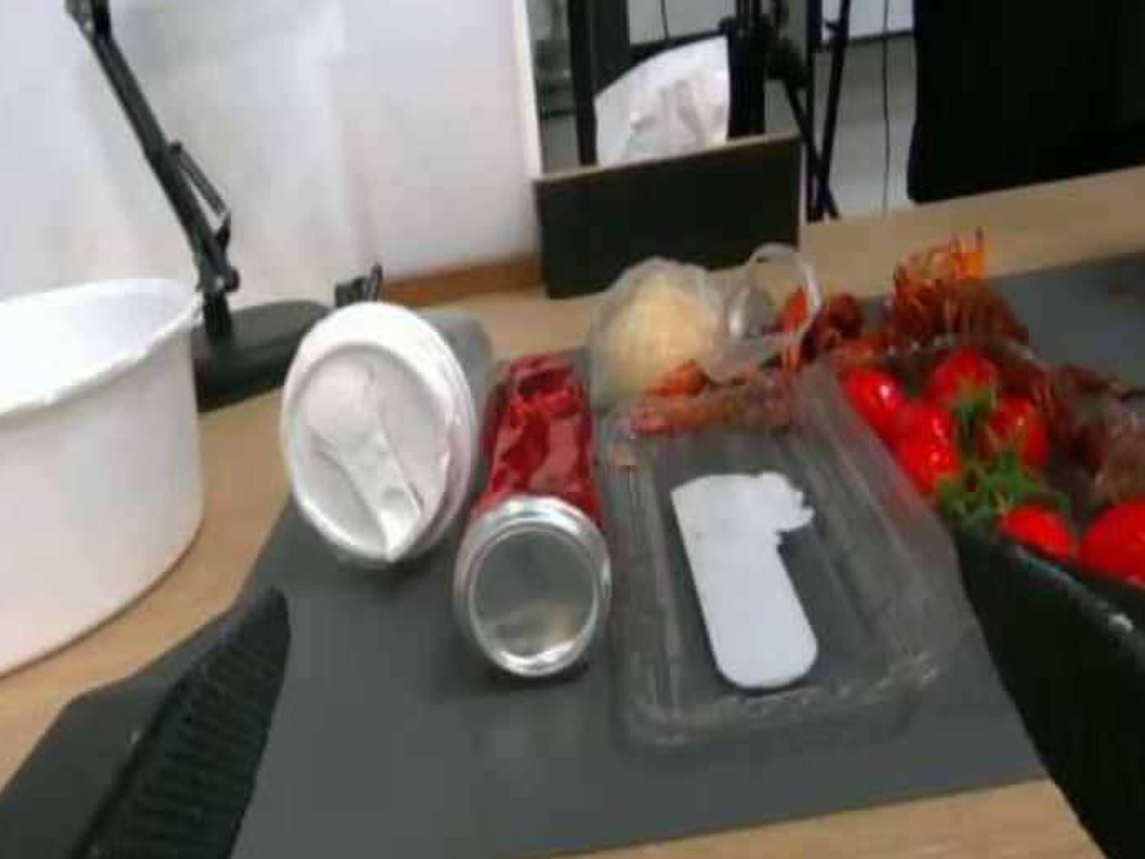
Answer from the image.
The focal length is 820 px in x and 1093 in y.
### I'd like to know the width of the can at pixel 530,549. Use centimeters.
The width across the can at pixel 530,549 works out to 5.4 centimeters.

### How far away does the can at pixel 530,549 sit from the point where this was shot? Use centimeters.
In this image, the depth of the can at pixel 530,549 is roughly 27.7 centimeters.

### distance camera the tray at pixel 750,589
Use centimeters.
The distance from the camera to the tray at pixel 750,589 is 31.3 centimeters.

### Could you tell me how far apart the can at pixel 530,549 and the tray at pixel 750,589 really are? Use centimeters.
The Euclidean distance from the can at pixel 530,549 to the tray at pixel 750,589 measures 9.1 centimeters.

